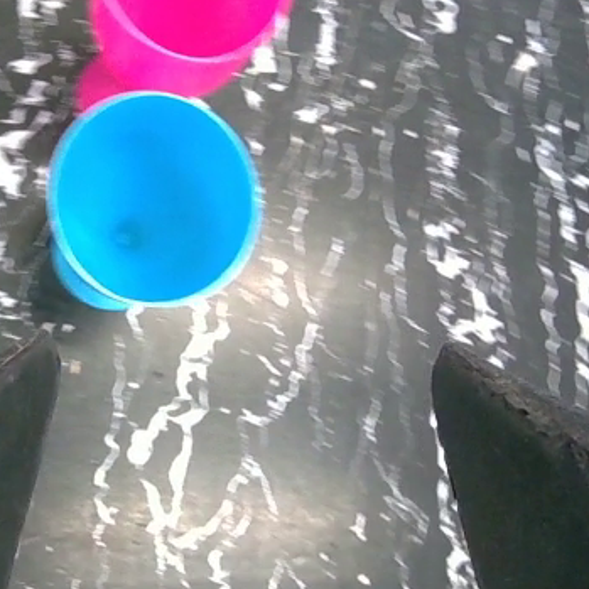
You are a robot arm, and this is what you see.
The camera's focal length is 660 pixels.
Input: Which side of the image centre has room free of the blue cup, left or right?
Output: right
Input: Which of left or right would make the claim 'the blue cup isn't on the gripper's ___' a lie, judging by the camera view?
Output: left
